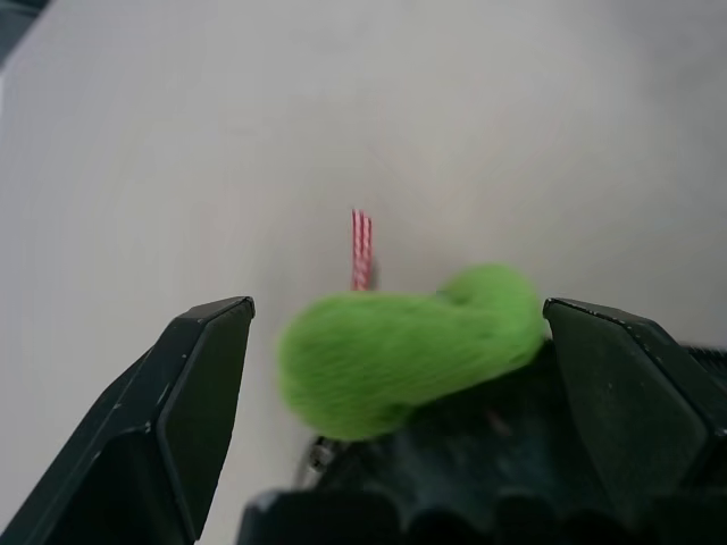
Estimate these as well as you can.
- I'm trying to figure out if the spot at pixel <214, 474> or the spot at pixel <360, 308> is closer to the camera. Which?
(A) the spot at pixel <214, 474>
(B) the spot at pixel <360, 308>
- (A)
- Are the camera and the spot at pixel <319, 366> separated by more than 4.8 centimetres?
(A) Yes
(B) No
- (A)
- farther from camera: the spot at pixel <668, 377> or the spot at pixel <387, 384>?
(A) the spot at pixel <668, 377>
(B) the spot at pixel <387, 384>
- (B)
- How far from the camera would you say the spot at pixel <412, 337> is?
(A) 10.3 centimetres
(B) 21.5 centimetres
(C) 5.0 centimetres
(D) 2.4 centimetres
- (A)
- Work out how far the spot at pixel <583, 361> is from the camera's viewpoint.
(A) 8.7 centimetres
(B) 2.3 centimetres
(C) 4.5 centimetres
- (A)
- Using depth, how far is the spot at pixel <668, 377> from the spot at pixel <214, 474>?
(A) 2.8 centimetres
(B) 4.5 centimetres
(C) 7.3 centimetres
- (C)
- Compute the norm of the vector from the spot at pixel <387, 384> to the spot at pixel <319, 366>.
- 1.7 centimetres.
